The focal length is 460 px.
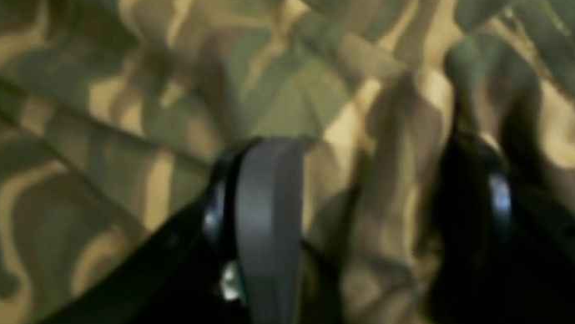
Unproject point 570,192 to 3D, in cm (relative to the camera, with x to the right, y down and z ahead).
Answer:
(6.0, 0.6, 8.9)

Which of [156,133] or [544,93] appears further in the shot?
[156,133]

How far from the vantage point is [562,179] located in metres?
0.090

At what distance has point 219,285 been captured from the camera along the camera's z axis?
8.9 centimetres

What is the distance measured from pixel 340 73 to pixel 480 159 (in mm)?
46

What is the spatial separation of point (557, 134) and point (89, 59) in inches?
5.20

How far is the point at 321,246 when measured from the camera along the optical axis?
0.106 meters

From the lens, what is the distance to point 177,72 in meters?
0.135

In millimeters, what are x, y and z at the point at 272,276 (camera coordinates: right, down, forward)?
(-2, 22, 87)

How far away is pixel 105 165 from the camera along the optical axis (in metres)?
0.138

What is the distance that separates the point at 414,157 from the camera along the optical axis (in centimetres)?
9.7

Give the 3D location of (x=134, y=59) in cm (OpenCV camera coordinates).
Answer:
(-4.3, -2.9, 14.3)

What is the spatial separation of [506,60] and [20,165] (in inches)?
5.51

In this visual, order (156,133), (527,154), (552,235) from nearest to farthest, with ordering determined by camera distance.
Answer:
(552,235) → (527,154) → (156,133)

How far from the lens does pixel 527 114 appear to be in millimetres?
97

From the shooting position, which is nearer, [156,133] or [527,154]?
[527,154]

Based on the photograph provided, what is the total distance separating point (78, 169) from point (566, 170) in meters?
0.129

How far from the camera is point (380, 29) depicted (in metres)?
0.119

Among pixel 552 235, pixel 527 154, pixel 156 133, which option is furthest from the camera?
pixel 156 133

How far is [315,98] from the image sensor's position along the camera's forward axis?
0.117 meters

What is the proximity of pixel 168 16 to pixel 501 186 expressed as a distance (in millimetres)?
102

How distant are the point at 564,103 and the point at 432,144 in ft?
0.106
